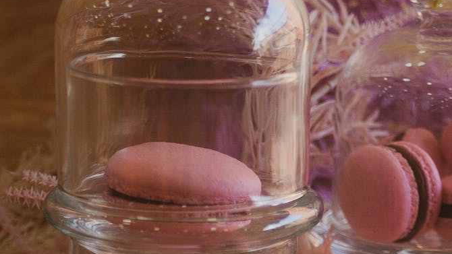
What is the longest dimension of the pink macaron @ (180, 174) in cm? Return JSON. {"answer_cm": 5.7}
